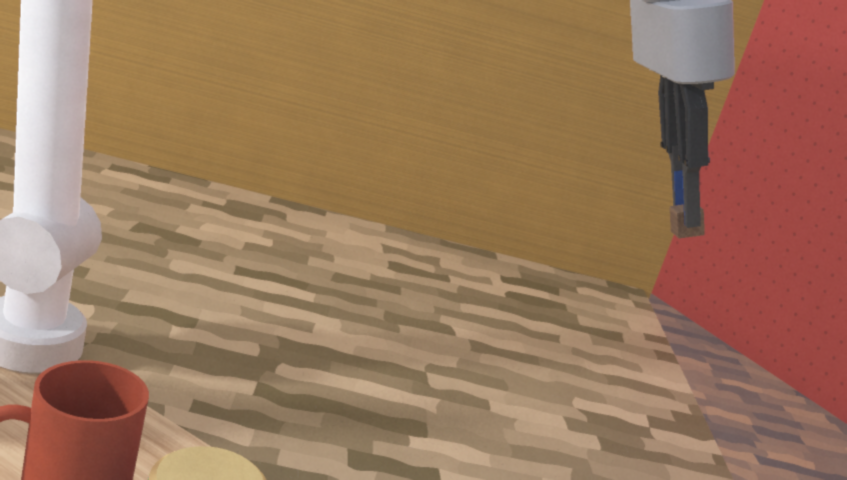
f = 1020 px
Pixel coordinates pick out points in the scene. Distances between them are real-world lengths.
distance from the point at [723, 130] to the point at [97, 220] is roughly 9.2 ft
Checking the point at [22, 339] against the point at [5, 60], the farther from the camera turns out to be the point at [5, 60].
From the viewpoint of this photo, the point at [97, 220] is 2.9 ft away.
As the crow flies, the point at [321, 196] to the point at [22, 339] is 1.9 ft.
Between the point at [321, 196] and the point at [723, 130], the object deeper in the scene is the point at [723, 130].
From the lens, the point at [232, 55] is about 4.3 ft away.
